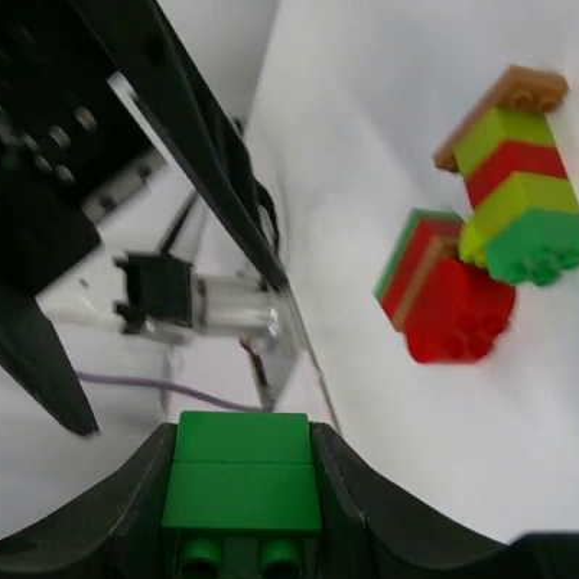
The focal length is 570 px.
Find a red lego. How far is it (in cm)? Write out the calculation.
Position in the image: (456, 318)
Edge pixels: (437, 361), (482, 271)
Size in the image = √((482 - 437)² + (361 - 271)²) = 101 px
Actual size ≈ 5.3 cm
Distance = focal length · actual size / size in the image = 570 · 5.3 / 101 = 29.9 cm
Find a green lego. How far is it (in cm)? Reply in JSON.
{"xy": [241, 513], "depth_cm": 11.2}
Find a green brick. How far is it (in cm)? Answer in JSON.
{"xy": [501, 123], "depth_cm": 26.3}
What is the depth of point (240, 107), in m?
0.81
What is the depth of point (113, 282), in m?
0.54
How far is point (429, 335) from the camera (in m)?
0.31
